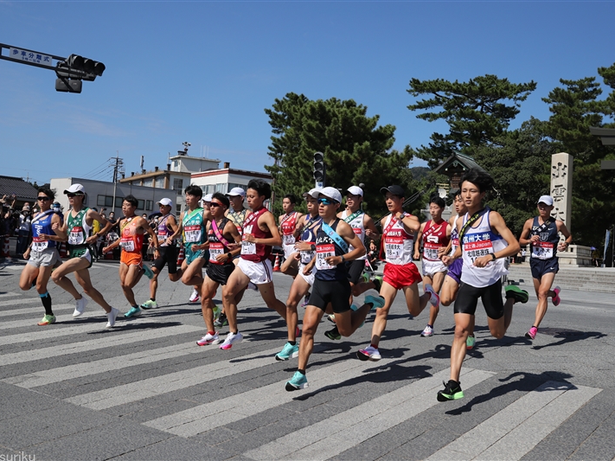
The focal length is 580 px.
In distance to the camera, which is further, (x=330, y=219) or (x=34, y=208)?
(x=34, y=208)

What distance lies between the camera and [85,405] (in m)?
5.00

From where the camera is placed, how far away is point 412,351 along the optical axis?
24.0ft

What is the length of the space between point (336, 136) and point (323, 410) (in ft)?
110

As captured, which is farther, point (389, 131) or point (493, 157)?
point (493, 157)

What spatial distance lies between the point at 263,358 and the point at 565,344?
430cm

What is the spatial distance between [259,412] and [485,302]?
2.24 meters

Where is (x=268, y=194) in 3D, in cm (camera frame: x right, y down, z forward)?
(-48, -45, 716)

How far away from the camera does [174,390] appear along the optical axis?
547 centimetres

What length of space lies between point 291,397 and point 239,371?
43.5 inches

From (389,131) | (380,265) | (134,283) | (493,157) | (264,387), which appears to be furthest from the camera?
(493,157)

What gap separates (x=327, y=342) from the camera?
780cm

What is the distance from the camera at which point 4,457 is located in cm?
385

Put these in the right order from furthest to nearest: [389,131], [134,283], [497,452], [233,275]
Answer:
[389,131]
[134,283]
[233,275]
[497,452]

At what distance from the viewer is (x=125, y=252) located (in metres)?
10.1

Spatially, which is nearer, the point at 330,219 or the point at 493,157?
the point at 330,219

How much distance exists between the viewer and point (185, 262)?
32.8ft

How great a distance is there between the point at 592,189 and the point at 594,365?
1423 inches

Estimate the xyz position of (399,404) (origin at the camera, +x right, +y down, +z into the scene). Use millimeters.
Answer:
(797, 1510, 5064)

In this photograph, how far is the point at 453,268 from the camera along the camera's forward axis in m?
8.02

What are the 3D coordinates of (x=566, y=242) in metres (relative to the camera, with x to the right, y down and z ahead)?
(4.15, 0.19, 9.29)

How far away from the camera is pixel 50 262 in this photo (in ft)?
29.2

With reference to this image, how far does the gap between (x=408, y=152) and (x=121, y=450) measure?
35783 millimetres
